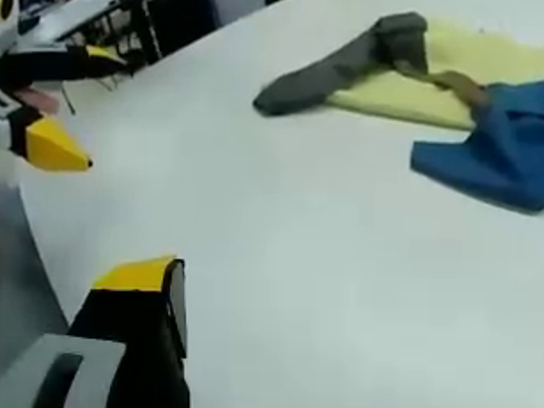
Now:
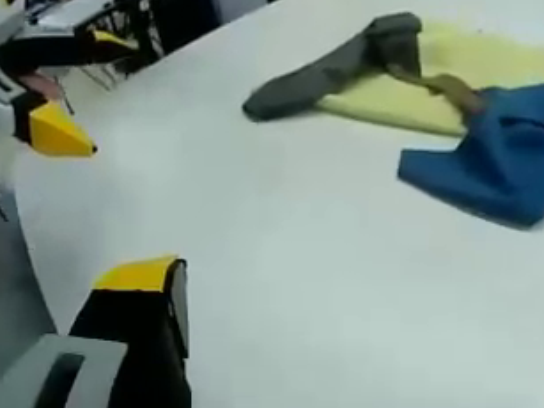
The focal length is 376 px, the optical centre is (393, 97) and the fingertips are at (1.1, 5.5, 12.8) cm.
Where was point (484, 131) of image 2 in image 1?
[492, 124]
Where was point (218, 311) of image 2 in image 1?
[220, 307]
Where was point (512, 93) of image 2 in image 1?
[517, 88]
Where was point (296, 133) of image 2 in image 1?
[307, 128]
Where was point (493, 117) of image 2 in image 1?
[500, 111]
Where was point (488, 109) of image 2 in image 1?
[494, 103]
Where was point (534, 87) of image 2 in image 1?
[537, 83]
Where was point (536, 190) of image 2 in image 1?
[542, 178]
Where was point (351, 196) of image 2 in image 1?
[358, 190]
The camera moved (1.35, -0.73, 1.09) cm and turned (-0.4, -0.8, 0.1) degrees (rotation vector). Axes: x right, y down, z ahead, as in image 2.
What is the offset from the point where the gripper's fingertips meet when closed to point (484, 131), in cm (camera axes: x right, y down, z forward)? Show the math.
Match in image 1: (492, 124)
Lens distortion: small
With the camera's turn undone = (492, 124) rotated by (0.4, 0.8, -0.1) degrees = (498, 121)
Parallax in x = 498 − 484 = 14 px
Pixels from centre = 498 − 393 = 105 px
Depth = (focal length × move right − pixels from centre × move ahead) ÷ parallax = (376 × 1.35 − 105 × 1.09) ÷ 14 = (507.6 − 114.45) ÷ 14 = 393.15 ÷ 14 = 28.1 cm
Right of the camera ≈ 7.0 cm
Down from the camera ≈ 2.7 cm
From the fingertips = (right, down, depth) − fingertips = (7.0, 2.7, 28.1) − (1.1, 5.5, 12.8) = (5.9, -2.8, 15.3) cm
Between the fingers? no
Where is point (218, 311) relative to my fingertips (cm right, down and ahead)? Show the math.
Match in image 1: (220, 307)
Lens distortion: too large to triangulate
Depth ≈ 19.1 cm
Right of the camera ≈ -11.1 cm
Down from the camera ≈ 13.6 cm
From the fingertips = (right, down, depth) − fingertips = (-11.1, 13.6, 19.1) − (1.1, 5.5, 12.8) = (-12.2, 8.1, 6.3) cm
Between the fingers? no
